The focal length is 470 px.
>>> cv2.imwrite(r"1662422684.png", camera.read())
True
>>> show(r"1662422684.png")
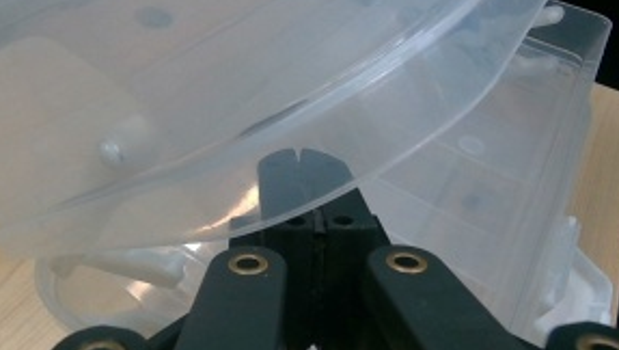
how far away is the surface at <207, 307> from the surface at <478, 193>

~35.6 centimeters.

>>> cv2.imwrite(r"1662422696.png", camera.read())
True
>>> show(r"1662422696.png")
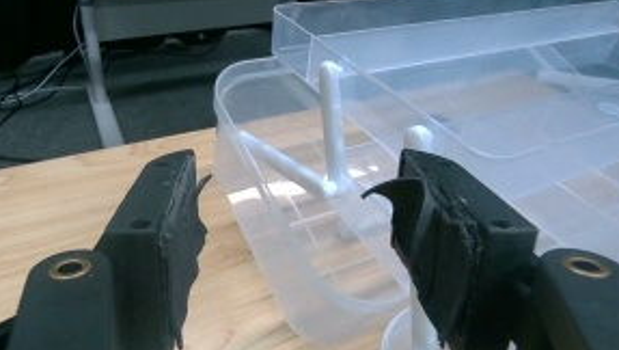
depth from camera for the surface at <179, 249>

~8.4 centimeters.

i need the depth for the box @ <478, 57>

~30.0 centimeters.

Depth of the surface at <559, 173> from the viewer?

~18.9 centimeters.

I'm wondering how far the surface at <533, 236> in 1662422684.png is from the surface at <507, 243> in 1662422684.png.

~2.6 centimeters.

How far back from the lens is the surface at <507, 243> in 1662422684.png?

~36.3 centimeters.

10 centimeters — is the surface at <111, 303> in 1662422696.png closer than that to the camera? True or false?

True.

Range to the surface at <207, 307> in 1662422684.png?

~6.6 centimeters.

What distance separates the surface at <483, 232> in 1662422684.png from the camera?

~36.5 centimeters.

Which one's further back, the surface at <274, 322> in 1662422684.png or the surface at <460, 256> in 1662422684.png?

The surface at <460, 256> in 1662422684.png.

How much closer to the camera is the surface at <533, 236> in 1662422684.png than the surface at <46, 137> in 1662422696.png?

112.8 centimeters.

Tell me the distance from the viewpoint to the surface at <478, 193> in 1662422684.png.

~38.9 centimeters.

